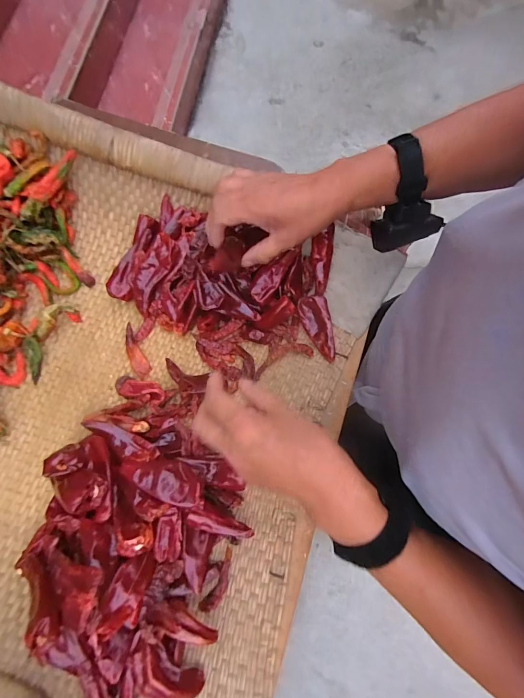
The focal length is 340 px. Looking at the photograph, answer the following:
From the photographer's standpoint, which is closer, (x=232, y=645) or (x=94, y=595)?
(x=94, y=595)

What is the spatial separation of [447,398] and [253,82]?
75.48 inches

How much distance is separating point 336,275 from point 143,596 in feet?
1.31

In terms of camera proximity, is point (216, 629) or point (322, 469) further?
point (216, 629)

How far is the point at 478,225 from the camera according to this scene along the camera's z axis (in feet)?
0.75

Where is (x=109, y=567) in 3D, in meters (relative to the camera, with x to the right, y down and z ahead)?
(-0.134, 0.193, 0.302)

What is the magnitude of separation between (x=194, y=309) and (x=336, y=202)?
20.4 cm

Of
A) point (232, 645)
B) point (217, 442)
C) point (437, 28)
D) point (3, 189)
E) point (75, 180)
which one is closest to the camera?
point (217, 442)

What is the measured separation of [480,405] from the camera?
0.19 m

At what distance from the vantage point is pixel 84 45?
1.28 metres

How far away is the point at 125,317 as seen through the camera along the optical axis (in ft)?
1.51

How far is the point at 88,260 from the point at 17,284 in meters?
0.09

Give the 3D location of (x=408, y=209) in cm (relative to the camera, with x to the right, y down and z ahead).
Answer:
(14.6, -13.9, 34.1)

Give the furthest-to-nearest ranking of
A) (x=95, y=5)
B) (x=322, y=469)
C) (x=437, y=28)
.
(x=437, y=28) > (x=95, y=5) > (x=322, y=469)

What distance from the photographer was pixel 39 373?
1.413ft

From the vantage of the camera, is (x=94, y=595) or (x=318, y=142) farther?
(x=318, y=142)

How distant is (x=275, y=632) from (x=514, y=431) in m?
0.29

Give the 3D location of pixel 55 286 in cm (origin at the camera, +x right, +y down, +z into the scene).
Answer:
(-27.8, -8.4, 46.1)

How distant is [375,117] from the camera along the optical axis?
168.1cm

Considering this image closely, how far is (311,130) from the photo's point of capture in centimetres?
155.1

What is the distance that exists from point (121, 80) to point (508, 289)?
1.69 m

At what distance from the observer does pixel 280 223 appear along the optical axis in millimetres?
338

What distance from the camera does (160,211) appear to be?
45.0 cm
